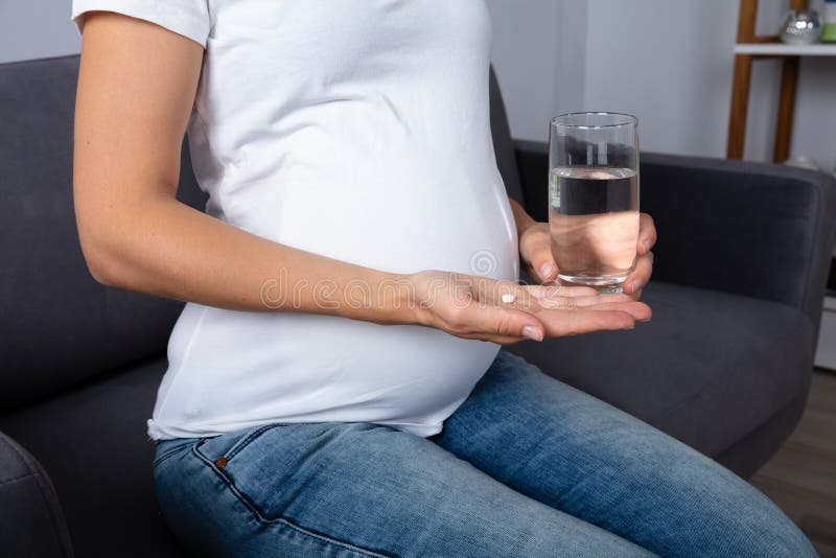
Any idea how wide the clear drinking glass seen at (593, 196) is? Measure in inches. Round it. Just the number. 3
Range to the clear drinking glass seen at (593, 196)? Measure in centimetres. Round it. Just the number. 110
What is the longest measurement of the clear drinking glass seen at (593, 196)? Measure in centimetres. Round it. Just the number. 14
